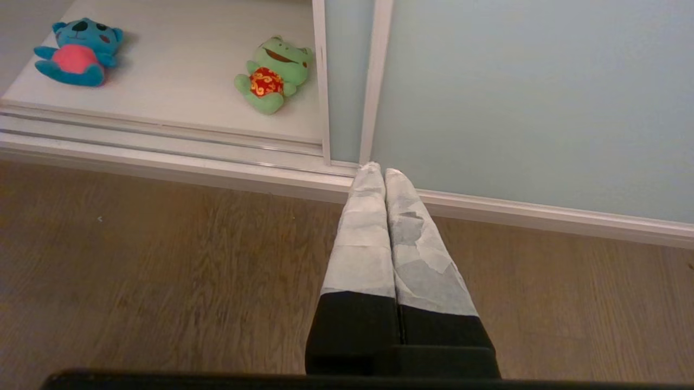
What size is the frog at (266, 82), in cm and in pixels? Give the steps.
Actual size: about 15.8 cm
Opposite edges: (250, 103), (295, 46)
Size in pixels = sqrt((295 - 250)^2 + (103 - 46)^2) = 73 px
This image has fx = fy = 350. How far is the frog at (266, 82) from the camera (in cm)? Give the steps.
Depth = focal length * actual size / size in pixels = 350 * 15.8 / 73 = 75.8 cm
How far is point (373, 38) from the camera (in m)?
0.40
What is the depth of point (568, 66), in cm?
40.6
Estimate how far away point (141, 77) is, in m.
0.80
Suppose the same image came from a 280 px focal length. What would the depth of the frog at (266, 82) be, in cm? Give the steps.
Depth = focal length * actual size / size in pixels = 280 * 15.8 / 73 = 60.6 cm
